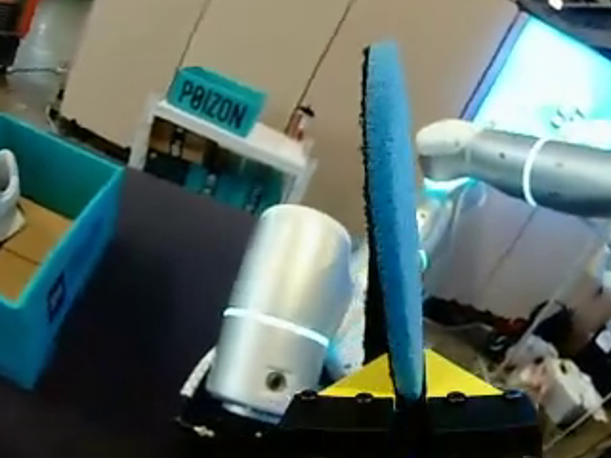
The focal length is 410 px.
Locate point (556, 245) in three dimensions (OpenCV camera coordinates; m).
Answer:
(1.688, 0.136, 2.366)

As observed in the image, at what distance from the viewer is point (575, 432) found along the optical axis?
6.002ft

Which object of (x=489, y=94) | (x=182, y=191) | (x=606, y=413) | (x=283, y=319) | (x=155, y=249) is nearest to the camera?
(x=283, y=319)

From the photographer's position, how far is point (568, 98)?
149.7cm

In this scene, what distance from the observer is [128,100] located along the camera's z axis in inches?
86.73

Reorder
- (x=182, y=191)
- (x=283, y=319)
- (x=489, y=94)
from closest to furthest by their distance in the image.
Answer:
(x=283, y=319), (x=182, y=191), (x=489, y=94)

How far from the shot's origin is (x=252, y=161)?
180.9cm

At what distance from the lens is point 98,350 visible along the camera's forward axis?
487mm

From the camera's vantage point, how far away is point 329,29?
1899 mm

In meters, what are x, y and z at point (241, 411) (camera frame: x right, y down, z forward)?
(-0.061, 0.150, 0.313)

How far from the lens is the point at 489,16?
171.7 cm

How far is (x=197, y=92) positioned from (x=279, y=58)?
23.16 inches

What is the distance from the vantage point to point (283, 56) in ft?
6.515

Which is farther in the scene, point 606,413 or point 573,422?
point 606,413

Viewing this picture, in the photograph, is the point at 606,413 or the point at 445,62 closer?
the point at 445,62

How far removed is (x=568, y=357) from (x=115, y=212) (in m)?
2.799

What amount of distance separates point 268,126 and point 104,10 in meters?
1.323

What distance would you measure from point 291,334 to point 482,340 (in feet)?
8.382

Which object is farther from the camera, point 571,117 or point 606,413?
point 606,413

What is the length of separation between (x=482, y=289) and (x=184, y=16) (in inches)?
101.07

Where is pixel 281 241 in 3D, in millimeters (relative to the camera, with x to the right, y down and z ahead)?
(-22, 11, 365)

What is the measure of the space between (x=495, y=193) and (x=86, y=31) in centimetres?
276.2

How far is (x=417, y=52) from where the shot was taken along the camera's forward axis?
1.868 meters
